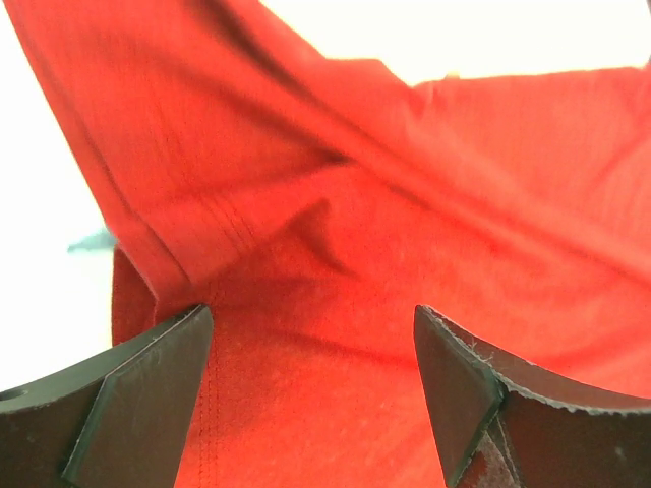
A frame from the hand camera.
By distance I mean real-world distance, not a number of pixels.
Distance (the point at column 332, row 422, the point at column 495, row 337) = 4 inches
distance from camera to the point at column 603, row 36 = 9 inches
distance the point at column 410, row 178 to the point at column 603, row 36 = 6 inches
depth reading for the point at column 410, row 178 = 7 inches
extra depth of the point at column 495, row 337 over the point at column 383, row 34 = 3 inches
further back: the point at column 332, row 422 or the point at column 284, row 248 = the point at column 332, row 422
